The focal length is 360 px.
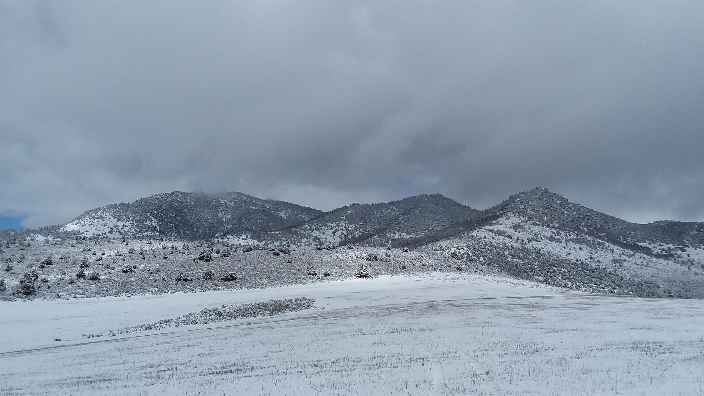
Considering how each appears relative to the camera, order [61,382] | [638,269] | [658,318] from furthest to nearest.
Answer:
[638,269]
[658,318]
[61,382]

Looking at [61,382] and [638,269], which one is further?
[638,269]

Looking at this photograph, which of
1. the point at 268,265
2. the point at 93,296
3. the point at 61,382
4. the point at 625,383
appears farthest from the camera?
the point at 268,265

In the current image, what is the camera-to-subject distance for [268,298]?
36469 millimetres

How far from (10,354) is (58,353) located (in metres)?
2.40

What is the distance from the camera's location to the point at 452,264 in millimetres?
59312

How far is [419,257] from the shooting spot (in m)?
60.5

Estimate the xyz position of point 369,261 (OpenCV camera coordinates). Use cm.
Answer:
(291, 1024, 5781)

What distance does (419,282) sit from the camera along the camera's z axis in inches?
1891

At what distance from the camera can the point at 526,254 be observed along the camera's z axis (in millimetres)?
69688

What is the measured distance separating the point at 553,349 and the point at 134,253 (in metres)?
51.5

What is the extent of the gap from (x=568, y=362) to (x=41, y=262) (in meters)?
51.2

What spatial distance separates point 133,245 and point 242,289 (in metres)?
24.5

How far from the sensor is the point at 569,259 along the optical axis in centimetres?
6994

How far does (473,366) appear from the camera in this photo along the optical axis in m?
12.7

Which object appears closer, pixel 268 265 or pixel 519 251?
pixel 268 265

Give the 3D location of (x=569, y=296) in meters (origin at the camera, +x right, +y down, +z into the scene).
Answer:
(23.64, 10.74, 38.94)

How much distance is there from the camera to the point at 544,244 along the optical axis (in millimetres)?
76938

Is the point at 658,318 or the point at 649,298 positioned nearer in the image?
the point at 658,318

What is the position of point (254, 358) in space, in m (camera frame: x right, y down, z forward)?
(-4.14, 6.84, 15.20)

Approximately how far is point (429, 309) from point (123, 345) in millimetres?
20989

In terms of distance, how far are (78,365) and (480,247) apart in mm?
65014

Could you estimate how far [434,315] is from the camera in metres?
25.5
